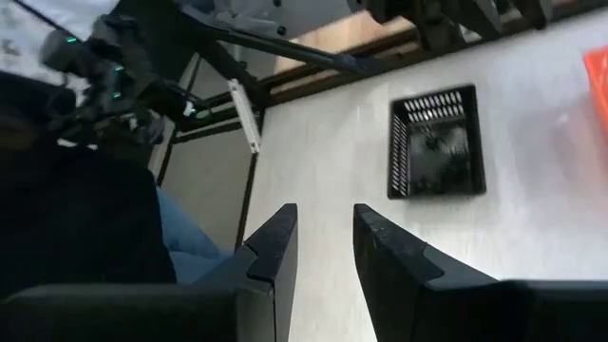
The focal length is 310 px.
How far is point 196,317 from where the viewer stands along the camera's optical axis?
0.113ft

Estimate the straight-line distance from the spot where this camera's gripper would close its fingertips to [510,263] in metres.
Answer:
0.336

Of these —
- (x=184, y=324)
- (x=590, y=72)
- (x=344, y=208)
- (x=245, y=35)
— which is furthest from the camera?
(x=245, y=35)

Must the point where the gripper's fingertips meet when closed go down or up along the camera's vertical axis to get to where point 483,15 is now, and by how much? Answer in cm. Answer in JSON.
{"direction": "up", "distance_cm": 13.5}

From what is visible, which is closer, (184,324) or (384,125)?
(184,324)

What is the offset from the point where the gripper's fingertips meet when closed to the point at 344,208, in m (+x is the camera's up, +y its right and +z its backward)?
(-0.040, 0.055, -0.375)

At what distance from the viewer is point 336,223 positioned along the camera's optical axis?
1.577 ft

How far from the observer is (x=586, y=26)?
1.335 feet

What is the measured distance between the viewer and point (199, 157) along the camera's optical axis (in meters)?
2.076

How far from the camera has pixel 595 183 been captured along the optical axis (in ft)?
1.098

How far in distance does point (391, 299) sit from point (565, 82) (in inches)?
18.56

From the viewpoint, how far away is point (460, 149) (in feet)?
1.390

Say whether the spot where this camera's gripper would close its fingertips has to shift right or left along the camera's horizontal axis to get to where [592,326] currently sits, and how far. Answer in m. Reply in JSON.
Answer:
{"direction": "right", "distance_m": 0.024}

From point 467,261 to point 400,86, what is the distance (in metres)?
0.299

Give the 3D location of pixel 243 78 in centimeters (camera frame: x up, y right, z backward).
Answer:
(18.4, -11.6, -61.3)

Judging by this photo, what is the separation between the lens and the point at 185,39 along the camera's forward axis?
52.5cm

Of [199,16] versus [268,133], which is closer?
[199,16]

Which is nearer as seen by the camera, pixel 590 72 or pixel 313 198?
pixel 590 72

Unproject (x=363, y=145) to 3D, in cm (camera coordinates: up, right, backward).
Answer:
(4.2, 10.2, -51.5)

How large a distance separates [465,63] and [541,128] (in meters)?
0.156

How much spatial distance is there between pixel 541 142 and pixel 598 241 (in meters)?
0.125

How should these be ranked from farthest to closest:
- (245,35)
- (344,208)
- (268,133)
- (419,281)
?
(268,133) → (245,35) → (344,208) → (419,281)

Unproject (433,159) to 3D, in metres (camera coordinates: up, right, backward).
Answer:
(0.017, 0.187, -0.438)

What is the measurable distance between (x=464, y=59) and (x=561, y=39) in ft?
0.391

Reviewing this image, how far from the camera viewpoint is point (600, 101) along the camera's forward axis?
0.327 meters

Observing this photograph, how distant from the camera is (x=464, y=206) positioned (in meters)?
0.395

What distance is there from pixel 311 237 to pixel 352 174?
12.2 centimetres
